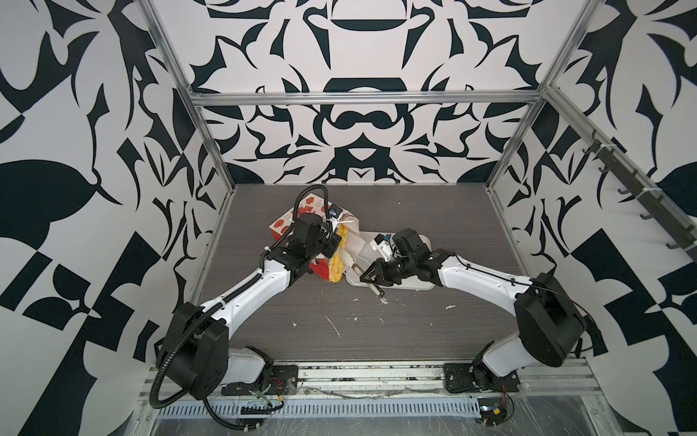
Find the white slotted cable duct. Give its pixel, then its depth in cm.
(223, 409), 71.0 cm
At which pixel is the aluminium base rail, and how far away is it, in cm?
(568, 378), 76.2 cm
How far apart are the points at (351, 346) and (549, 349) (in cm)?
52.0
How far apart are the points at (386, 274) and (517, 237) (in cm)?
68.3
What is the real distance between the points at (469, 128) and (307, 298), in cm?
87.2
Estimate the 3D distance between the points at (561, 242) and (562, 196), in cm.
14.5
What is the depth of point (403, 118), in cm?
104.0
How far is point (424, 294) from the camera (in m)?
0.912
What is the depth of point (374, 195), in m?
1.272
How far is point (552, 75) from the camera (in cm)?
88.0
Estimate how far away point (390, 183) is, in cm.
125.4
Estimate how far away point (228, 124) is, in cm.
104.8
